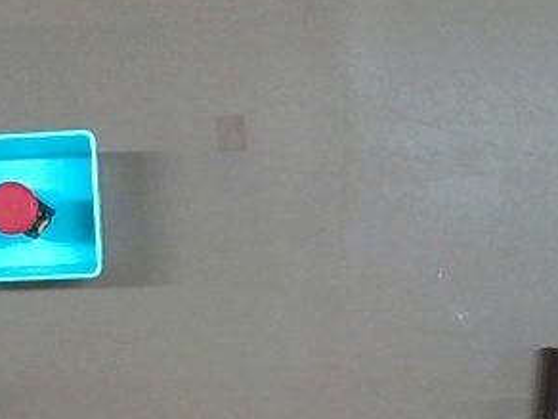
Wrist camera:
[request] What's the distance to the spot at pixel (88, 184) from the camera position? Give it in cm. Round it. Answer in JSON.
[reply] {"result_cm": 61}
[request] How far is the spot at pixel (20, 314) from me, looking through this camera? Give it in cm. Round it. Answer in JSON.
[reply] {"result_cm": 60}
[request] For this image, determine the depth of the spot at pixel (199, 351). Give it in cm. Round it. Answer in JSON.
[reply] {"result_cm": 62}
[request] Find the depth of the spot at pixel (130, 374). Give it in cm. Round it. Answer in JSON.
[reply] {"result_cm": 61}
